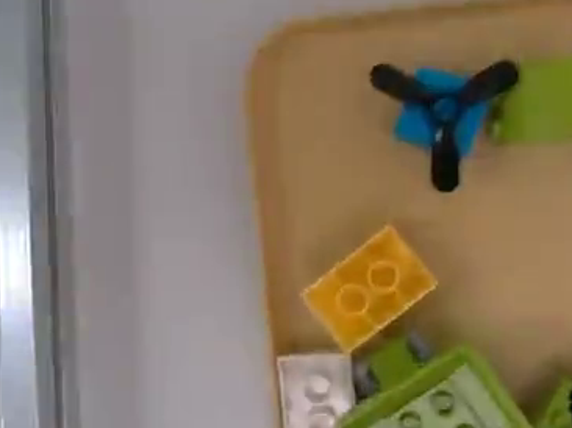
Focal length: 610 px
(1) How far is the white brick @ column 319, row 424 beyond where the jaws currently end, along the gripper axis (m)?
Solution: 0.123
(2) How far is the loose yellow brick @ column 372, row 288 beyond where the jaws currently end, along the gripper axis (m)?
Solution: 0.146
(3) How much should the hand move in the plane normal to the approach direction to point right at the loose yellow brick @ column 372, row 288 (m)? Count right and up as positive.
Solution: (0.041, -0.090)
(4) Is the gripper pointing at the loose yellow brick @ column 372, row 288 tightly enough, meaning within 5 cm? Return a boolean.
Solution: False
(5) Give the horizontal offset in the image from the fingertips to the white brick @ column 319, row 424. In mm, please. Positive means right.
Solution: 18
